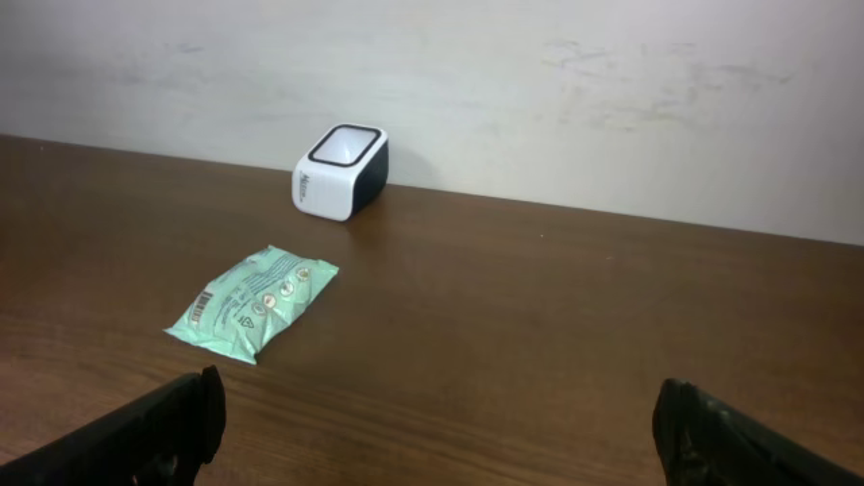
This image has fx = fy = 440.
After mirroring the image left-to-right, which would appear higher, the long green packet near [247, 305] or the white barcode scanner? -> The white barcode scanner
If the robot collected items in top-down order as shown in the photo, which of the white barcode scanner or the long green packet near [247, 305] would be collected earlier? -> The white barcode scanner
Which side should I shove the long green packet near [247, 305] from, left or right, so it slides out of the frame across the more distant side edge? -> Left
